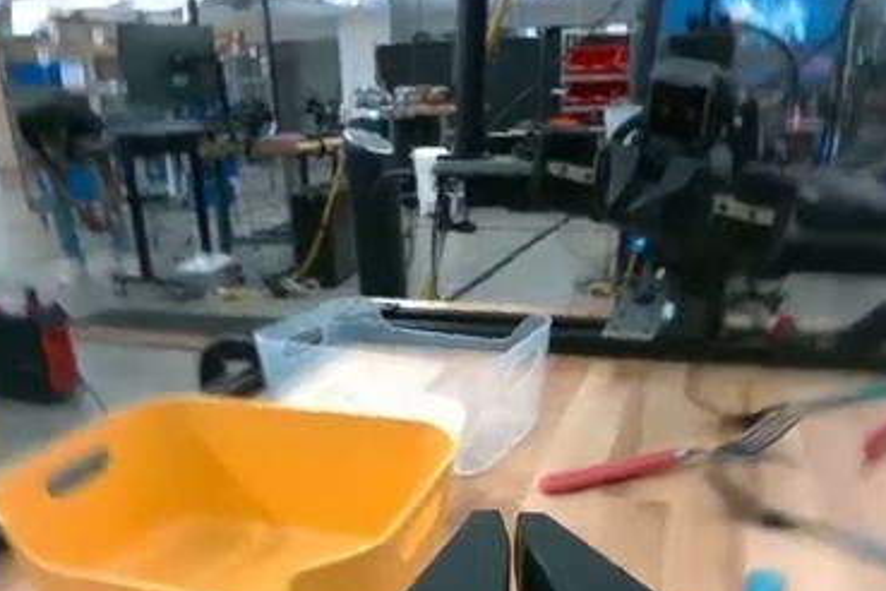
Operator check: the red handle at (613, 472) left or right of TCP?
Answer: right
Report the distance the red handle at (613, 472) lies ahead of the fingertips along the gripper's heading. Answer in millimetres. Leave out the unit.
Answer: 370
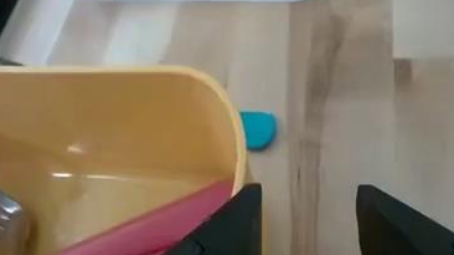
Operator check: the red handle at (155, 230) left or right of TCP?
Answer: left
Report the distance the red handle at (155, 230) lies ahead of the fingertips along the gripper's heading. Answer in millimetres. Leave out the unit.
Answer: 50
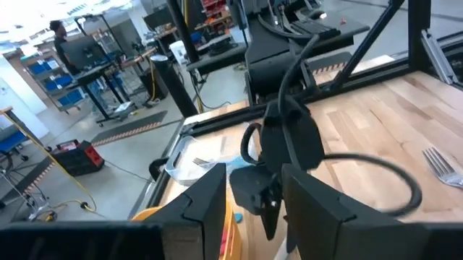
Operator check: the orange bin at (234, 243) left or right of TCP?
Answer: left
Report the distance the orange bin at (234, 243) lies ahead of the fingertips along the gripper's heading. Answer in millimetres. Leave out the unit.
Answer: 170
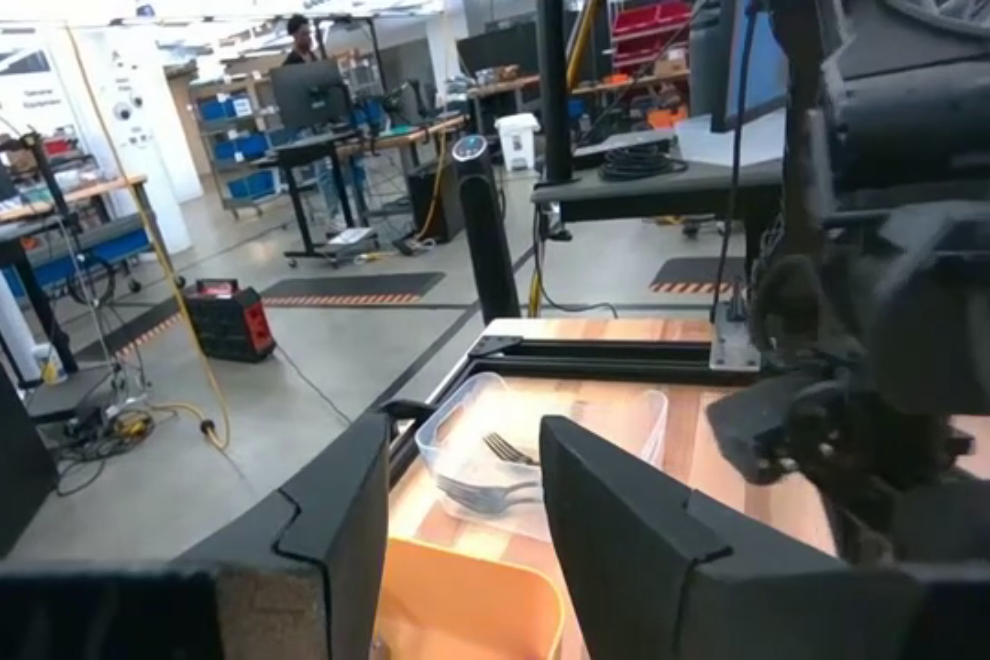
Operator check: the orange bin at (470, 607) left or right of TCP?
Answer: right
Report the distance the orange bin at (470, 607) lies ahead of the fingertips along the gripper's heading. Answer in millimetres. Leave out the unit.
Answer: 218
